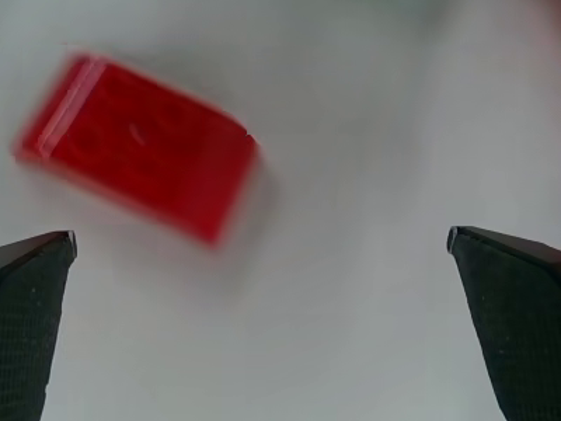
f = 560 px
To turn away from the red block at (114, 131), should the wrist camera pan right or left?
right
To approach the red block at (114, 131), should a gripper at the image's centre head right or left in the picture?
left
